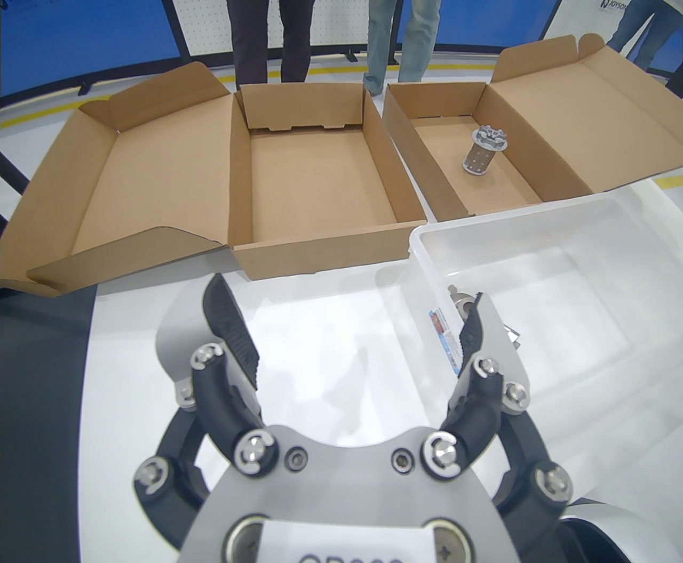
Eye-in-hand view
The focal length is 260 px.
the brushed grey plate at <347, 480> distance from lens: 5.6 cm.
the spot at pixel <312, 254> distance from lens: 28.9 cm.
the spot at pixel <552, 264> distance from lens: 34.5 cm.
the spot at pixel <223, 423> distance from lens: 7.0 cm.
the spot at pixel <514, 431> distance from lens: 7.6 cm.
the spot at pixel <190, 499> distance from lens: 6.4 cm.
